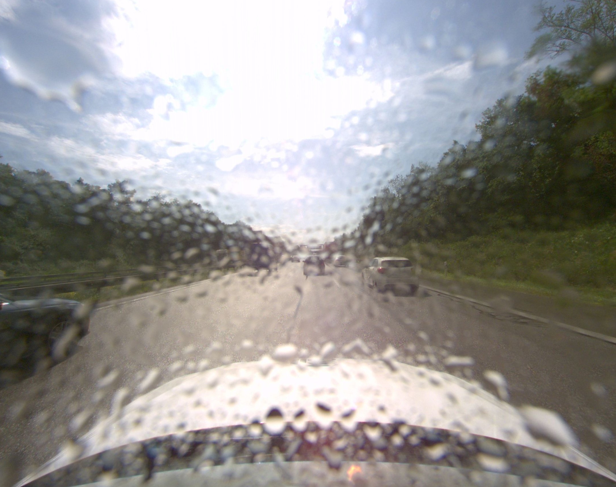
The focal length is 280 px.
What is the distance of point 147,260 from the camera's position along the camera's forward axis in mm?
54798

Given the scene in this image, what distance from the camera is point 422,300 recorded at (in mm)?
9187

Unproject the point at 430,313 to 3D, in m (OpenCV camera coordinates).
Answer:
(3.14, 1.77, 7.01)

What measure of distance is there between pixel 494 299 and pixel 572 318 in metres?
2.86

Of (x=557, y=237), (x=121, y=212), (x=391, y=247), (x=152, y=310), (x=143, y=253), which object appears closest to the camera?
(x=152, y=310)

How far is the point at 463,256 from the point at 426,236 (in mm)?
19737

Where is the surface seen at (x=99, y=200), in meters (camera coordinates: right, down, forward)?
(-34.88, -7.04, 46.86)

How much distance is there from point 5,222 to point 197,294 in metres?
47.7

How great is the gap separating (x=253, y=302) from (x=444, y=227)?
104 ft

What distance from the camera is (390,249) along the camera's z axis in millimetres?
48070

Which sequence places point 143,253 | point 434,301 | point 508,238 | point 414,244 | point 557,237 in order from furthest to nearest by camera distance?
1. point 143,253
2. point 414,244
3. point 508,238
4. point 557,237
5. point 434,301

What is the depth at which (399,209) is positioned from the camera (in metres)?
48.7

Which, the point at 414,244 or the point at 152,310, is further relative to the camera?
the point at 414,244

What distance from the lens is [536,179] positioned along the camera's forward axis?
1961 cm

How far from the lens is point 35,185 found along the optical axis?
1804 inches

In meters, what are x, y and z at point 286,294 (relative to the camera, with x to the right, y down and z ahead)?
(-0.85, 2.00, 10.98)

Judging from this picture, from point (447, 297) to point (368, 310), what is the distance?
3.98 metres

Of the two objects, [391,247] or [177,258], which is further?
[177,258]

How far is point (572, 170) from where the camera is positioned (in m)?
20.2

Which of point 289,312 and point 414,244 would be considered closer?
point 289,312

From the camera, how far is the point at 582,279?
11.5 meters

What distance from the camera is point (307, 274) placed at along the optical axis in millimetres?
22203

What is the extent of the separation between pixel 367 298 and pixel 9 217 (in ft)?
183
